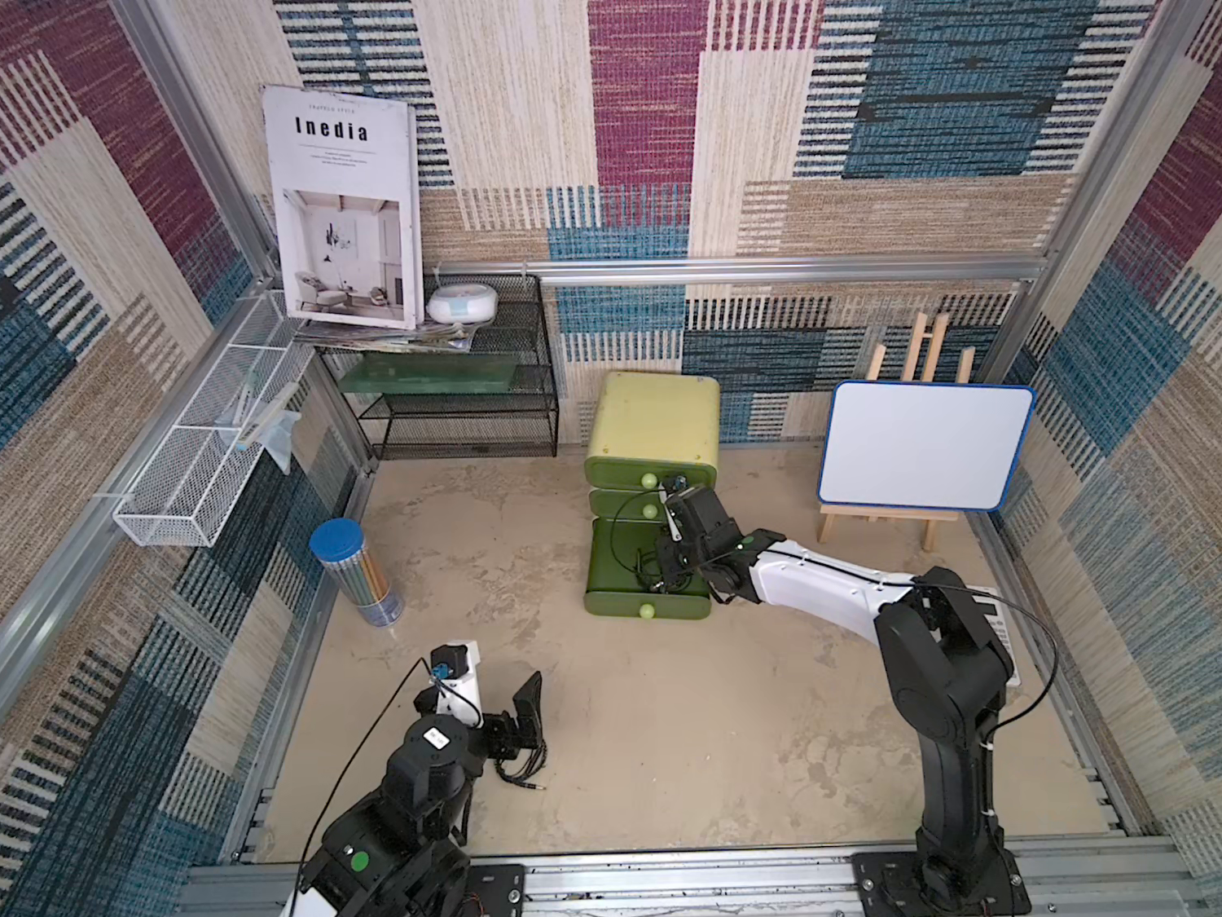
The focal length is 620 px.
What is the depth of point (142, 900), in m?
0.703
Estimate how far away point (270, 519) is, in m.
0.958
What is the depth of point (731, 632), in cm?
99.1
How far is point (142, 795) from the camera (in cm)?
70.9
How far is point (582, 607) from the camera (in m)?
0.985
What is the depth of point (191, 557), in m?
0.790
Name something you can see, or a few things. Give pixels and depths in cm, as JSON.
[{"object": "white wire basket", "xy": [185, 497], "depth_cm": 71.3}, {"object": "green tray on shelf", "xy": [451, 373], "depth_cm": 100.4}, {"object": "white oval box", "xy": [464, 301], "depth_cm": 87.7}, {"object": "blue framed whiteboard", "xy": [874, 440], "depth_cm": 98.0}, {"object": "black wire mesh shelf", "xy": [472, 388], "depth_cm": 95.8}, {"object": "pencil cup blue lid", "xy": [340, 544], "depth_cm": 84.9}]
